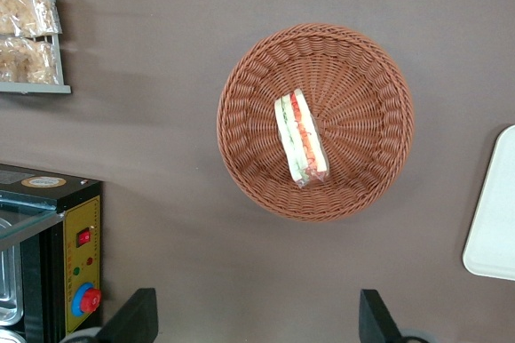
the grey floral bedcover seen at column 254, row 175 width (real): No grey floral bedcover visible.
basket pixel: column 382, row 91
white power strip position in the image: Not visible.
